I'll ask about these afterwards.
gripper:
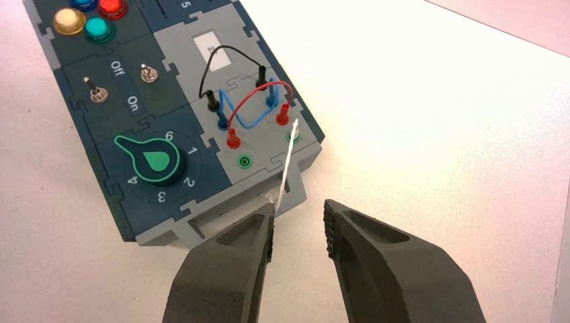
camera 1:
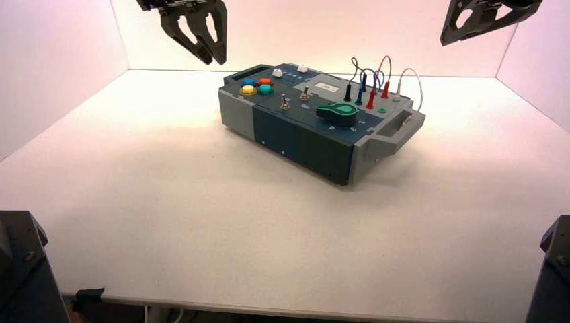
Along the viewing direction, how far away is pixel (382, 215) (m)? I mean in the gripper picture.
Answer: The picture puts pixel (382, 215) at a depth of 0.369 m.
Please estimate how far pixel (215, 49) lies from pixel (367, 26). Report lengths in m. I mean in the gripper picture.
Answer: The distance of pixel (215, 49) from pixel (367, 26) is about 0.266 m.
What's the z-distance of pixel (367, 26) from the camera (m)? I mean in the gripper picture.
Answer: Relative to the camera, pixel (367, 26) sits at a depth of 0.449 m.
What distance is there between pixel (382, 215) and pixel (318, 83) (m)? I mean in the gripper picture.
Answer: Pixel (318, 83) lies at a distance from pixel (382, 215) of about 0.203 m.
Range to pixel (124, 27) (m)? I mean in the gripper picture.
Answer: Judging by eye, pixel (124, 27) is 0.321 m from the camera.
